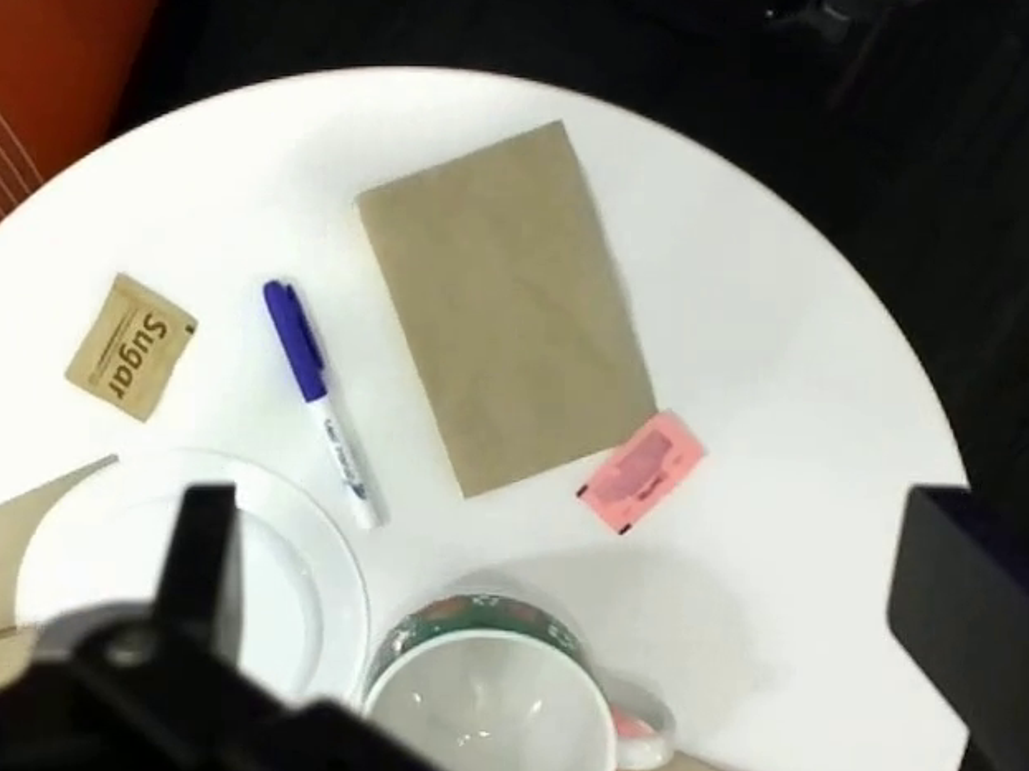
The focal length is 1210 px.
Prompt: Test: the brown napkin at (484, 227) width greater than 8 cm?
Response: yes

